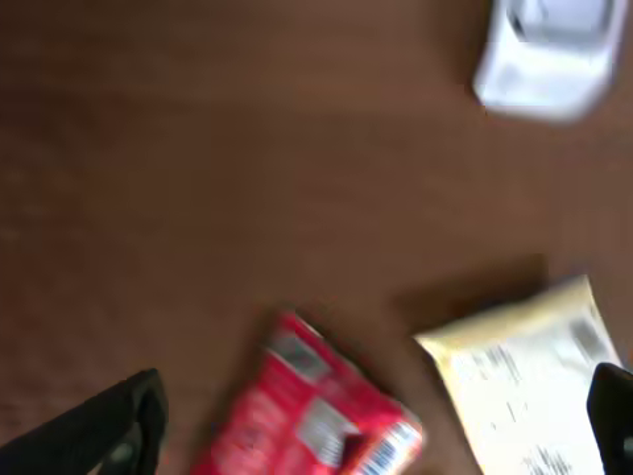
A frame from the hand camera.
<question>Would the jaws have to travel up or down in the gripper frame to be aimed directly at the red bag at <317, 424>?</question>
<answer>down</answer>
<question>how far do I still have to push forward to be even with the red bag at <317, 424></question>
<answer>~12.1 centimetres</answer>
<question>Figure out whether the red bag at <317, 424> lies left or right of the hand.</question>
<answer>left</answer>
